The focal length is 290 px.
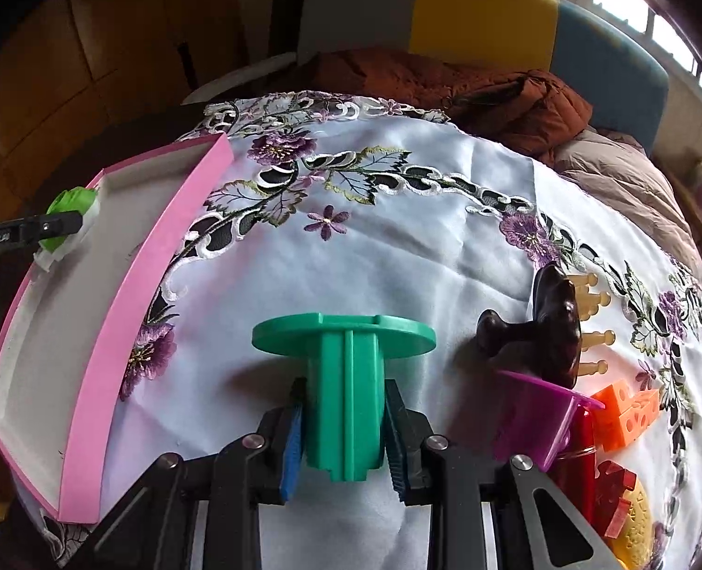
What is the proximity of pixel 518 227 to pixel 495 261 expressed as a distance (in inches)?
1.89

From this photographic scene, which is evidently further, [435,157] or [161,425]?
[435,157]

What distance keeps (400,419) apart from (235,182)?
0.21 m

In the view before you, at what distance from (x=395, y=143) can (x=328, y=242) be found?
13.8 centimetres

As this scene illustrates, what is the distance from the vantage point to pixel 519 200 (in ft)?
0.67

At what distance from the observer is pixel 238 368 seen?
0.13 metres

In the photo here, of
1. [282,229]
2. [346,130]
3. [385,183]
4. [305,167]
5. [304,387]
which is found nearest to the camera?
[304,387]

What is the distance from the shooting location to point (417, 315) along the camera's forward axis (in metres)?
0.14

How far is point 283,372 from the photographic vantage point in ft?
0.41

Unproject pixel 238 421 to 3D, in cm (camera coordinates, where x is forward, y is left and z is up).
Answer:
(11.1, 5.1, -6.1)

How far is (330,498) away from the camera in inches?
3.70

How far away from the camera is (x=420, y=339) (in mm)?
109

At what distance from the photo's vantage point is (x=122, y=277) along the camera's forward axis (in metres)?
0.16

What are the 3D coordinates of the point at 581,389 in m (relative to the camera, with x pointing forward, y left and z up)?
(0.121, -0.138, -0.057)

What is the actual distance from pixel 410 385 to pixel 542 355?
64 mm

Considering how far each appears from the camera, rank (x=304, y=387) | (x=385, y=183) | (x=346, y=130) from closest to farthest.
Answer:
(x=304, y=387), (x=385, y=183), (x=346, y=130)

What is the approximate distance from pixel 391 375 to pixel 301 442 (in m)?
0.06

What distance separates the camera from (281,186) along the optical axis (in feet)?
0.70

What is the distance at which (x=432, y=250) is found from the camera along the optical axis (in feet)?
0.55

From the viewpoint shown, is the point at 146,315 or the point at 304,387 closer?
the point at 304,387

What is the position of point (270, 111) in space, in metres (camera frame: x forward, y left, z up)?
(0.285, 0.092, 0.208)

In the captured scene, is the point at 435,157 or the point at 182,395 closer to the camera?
the point at 182,395

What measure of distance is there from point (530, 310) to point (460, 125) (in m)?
0.43
